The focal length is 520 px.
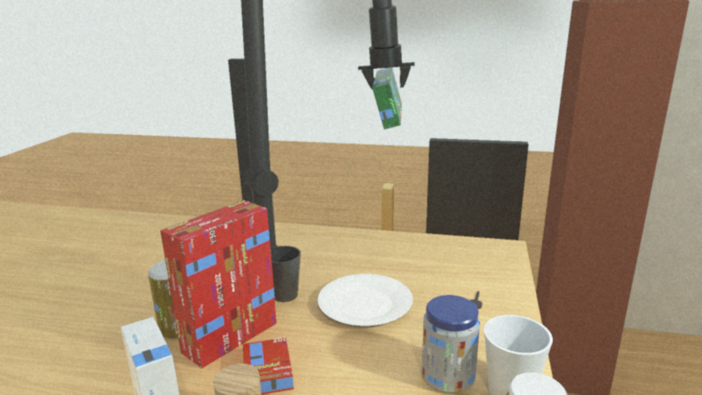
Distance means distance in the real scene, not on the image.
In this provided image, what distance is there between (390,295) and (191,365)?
372 millimetres

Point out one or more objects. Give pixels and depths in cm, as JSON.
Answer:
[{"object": "jar", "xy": [450, 343], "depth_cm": 70.7}, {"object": "cup", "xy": [285, 272], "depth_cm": 94.2}, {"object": "box", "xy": [220, 280], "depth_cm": 79.0}]

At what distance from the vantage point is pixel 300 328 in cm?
89.4

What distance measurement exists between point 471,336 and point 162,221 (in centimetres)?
91.4

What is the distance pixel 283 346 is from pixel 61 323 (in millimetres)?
427

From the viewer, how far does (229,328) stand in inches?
32.52

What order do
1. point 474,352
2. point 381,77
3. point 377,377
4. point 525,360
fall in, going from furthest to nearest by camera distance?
point 381,77, point 377,377, point 474,352, point 525,360

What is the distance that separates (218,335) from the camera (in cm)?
81.2

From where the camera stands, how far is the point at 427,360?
29.21 inches

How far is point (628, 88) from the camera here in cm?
158.8

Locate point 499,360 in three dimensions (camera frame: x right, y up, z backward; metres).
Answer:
(0.197, -0.217, -0.691)

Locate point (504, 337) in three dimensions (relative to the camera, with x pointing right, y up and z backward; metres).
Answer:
(0.224, -0.203, -0.755)

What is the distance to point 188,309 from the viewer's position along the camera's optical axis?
2.536 feet

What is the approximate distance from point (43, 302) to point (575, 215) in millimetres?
1562

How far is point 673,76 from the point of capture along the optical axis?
5.086 ft

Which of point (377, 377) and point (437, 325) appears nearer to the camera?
point (437, 325)

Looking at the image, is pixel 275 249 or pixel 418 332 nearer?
pixel 418 332

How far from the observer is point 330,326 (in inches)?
35.38
